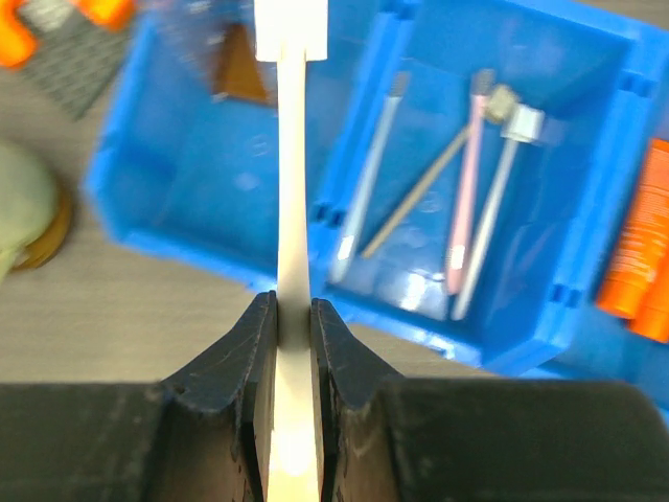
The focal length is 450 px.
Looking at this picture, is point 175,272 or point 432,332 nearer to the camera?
point 432,332

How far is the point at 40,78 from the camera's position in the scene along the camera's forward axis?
37.0 centimetres

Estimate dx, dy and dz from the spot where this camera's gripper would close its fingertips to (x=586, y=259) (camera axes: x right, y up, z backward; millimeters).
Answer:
(166, 12, -135)

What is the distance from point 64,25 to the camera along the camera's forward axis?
35.8 centimetres

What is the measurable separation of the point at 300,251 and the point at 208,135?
28.7 centimetres

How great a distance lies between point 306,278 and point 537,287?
0.215 meters

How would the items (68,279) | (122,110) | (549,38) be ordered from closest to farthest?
1. (122,110)
2. (549,38)
3. (68,279)

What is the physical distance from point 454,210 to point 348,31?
17.1cm

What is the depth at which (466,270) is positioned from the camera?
15.12 inches

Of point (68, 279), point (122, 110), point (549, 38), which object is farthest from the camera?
point (68, 279)

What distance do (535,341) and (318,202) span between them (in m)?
0.158

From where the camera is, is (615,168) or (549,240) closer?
(615,168)

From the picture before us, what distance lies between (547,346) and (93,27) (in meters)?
0.429

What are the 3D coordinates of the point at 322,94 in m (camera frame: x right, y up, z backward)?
(-0.011, 0.133, -0.385)

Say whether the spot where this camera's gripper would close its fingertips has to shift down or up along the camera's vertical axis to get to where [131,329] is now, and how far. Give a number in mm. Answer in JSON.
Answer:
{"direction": "down", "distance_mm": 52}

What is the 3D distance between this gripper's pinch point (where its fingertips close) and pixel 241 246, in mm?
246

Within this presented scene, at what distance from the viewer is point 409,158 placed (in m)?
0.389

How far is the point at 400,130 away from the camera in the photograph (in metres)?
0.389

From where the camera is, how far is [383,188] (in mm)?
389

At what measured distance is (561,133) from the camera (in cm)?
34.1

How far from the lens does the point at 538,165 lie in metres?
0.361

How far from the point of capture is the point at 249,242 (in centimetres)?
38.4

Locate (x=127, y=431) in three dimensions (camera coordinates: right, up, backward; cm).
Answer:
(-1.5, -1.3, -3.2)

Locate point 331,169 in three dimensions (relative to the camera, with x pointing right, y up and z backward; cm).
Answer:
(-0.2, 4.9, -27.7)

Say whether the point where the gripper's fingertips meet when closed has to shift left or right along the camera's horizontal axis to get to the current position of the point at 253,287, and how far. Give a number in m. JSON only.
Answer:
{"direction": "left", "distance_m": 0.046}

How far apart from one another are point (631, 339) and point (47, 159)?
0.528m

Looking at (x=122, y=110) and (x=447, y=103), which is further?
(x=447, y=103)
